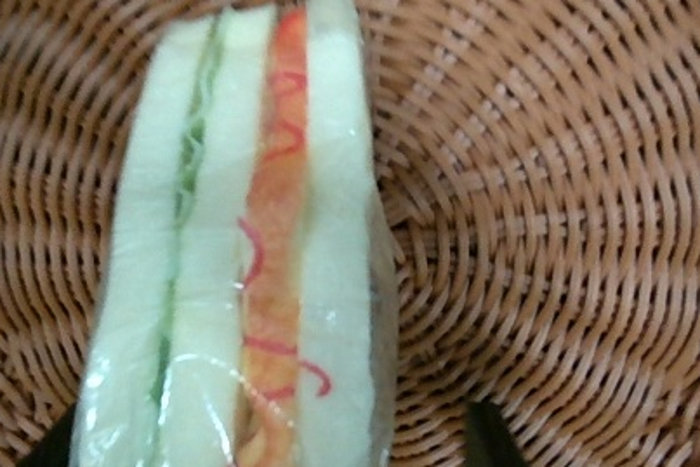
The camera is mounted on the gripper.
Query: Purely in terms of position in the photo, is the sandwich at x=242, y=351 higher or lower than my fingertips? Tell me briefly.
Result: In the photo, the sandwich at x=242, y=351 appears higher than the fingertips.
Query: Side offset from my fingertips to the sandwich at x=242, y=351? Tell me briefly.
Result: About 0.4 centimeters left, I think.
